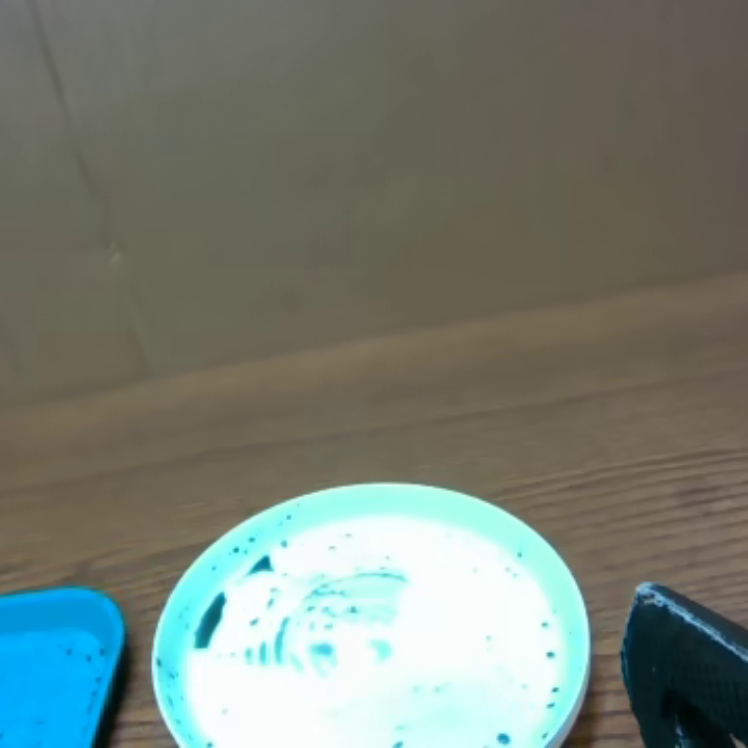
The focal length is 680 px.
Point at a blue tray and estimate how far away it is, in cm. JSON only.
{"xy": [50, 630], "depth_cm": 36.2}
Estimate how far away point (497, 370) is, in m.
0.526
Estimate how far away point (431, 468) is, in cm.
42.9
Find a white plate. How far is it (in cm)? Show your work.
Location: (375, 624)
Edge pixels: (163, 616), (584, 616)
Span in the image = 584 - 163 = 421 px
Physical span ≈ 18.9 cm
Depth = focal length · physical span / span in the image = 680 · 18.9 / 421 = 30.5 cm
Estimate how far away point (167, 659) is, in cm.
29.8
